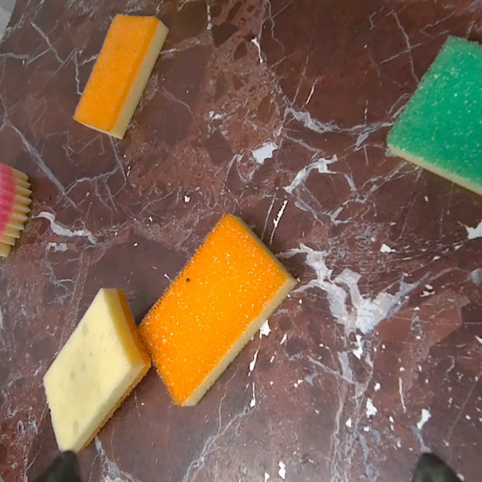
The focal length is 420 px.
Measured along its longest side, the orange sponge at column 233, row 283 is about 11.5 cm.
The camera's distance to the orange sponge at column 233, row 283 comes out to 28.9 cm.
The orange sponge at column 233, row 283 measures 7.2 cm across.
